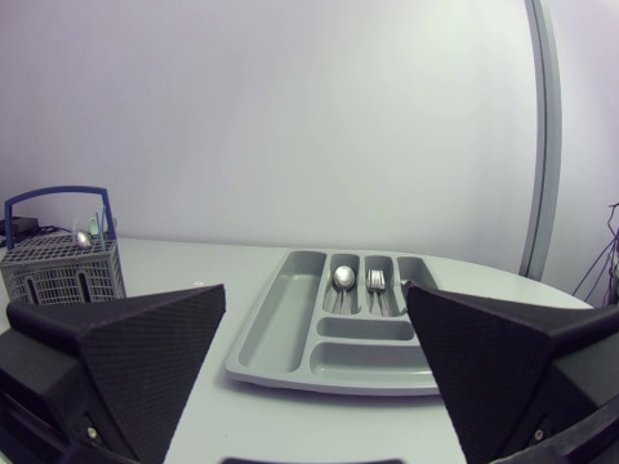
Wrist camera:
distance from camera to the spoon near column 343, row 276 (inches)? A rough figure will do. 22 in
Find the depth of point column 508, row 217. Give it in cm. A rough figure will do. 79 cm
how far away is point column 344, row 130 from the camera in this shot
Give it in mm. 743 mm
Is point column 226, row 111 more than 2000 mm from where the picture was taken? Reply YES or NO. NO
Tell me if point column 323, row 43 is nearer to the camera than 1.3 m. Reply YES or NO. YES
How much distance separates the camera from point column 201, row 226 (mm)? 817 mm
